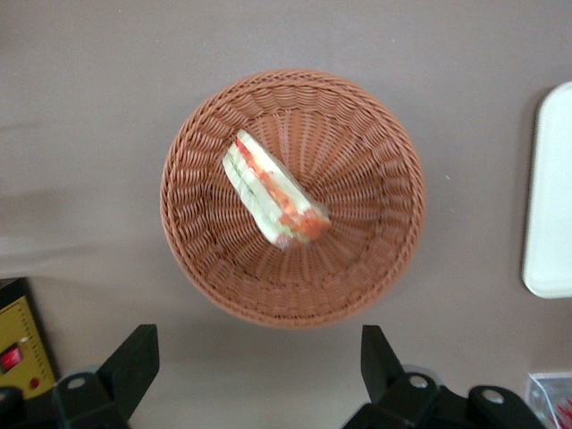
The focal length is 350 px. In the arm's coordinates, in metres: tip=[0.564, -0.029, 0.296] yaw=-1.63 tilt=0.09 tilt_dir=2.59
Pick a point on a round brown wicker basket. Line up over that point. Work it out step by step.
Round brown wicker basket: pixel (191, 268)
Where the gripper would land: (281, 235)
Offset right in the picture ~ -0.109 m
Offset up in the picture ~ -0.063 m
Picture right, in the arm's axes = (cos(yaw), sin(yaw)) = (cos(-1.63), sin(-1.63)) = (-0.059, -0.998)
Picture up, in the arm's axes = (-sin(yaw), cos(yaw)) = (0.998, -0.059)
Move = offset right * picture right + offset up * picture up = -0.109 * (-0.059, -0.998) + (-0.063) * (0.998, -0.059) = (-0.056, 0.112) m
New position = tip + move = (0.564, -0.029) + (-0.056, 0.112) = (0.508, 0.083) m
Length of the move = sqrt((-0.056)**2 + 0.112**2) = 0.125 m
Lined up to begin with (within 0.02 m)? 0.125 >= 0.02, so no
